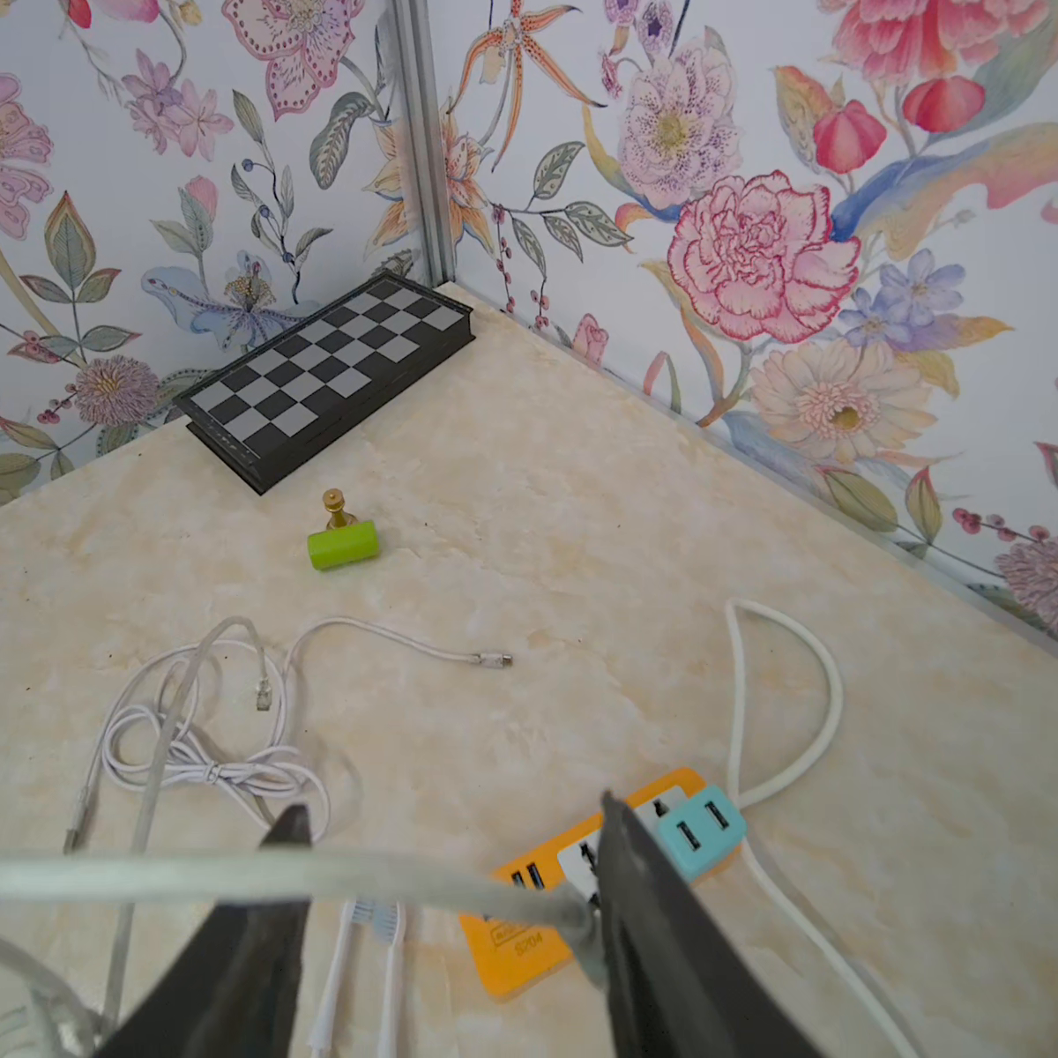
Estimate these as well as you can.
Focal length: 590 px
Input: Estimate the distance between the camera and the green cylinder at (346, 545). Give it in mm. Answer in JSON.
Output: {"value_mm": 504}
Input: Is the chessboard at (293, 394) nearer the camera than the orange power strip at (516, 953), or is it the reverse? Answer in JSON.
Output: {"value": "orange power strip"}
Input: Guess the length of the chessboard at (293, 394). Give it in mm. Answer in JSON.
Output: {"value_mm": 317}
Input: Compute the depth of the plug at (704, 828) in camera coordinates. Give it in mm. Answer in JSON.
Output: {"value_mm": 293}
